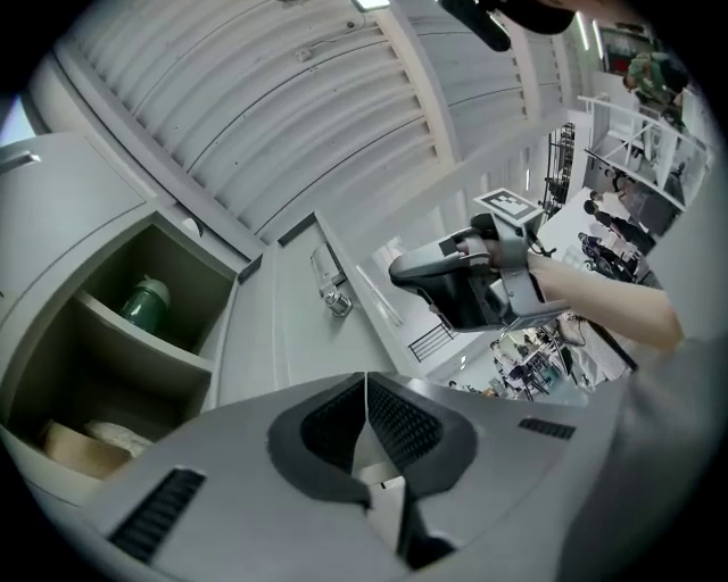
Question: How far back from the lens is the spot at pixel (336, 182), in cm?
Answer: Roughly 122.6 centimetres.

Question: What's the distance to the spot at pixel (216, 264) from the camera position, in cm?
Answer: Roughly 32.1 centimetres.

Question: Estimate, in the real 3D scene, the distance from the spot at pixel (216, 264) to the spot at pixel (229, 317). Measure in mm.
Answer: Roughly 146 millimetres.

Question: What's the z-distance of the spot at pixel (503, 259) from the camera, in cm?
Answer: Roughly 13.0 centimetres.

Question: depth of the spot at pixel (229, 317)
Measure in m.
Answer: Roughly 0.276 metres.

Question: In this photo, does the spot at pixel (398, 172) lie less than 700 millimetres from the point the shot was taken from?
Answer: No.

